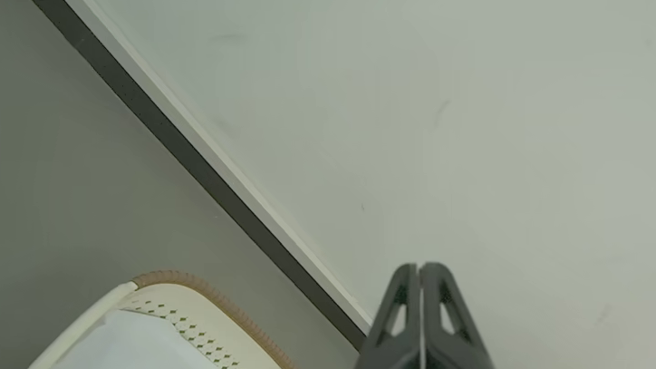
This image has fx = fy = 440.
(1) Give me the depth of the surface at (254, 296). (in mm)
Solution: 709 mm
(2) Give me the depth of the surface at (511, 291). (in mm)
Solution: 666 mm
(3) Give me the depth of the surface at (52, 91). (in mm)
Solution: 622 mm
(4) Give me the depth of the surface at (469, 161). (in mm)
Solution: 586 mm
(5) Give me the depth of the surface at (274, 25). (in mm)
Solution: 582 mm
